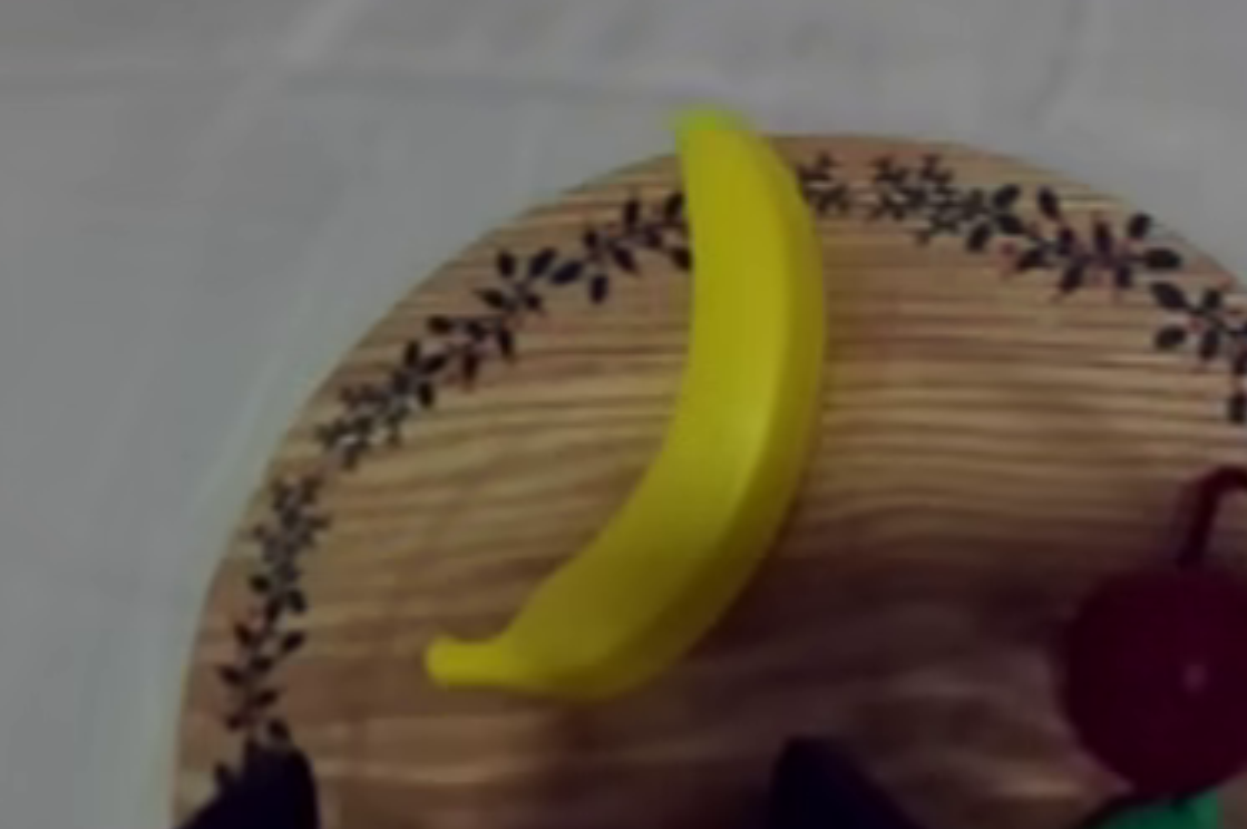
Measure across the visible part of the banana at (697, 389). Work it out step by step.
Actual size ~ 12.9 cm
Endpoints: (553, 696), (795, 182)
Apparent size = sqrt((795 - 553)**2 + (696 - 182)**2) = 568 px
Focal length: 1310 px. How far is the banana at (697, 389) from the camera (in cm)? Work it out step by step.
Distance from the camera = focal length * actual size / apparent size = 1310 * 12.9 / 568 = 29.8 cm
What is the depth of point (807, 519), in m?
0.300
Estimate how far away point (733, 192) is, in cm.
28.4
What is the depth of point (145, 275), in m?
0.390
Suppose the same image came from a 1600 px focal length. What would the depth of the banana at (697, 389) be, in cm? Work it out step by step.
Distance from the camera = focal length * actual size / apparent size = 1600 * 12.9 / 568 = 36.3 cm
